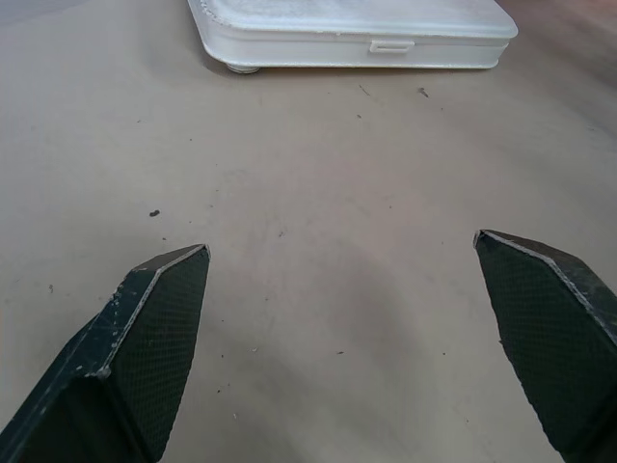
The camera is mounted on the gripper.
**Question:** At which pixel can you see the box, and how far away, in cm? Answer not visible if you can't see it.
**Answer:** (357, 34), 19.5 centimetres

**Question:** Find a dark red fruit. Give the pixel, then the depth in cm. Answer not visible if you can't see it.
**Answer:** not visible

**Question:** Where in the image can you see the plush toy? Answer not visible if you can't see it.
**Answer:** not visible

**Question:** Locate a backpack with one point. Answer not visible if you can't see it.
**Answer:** not visible

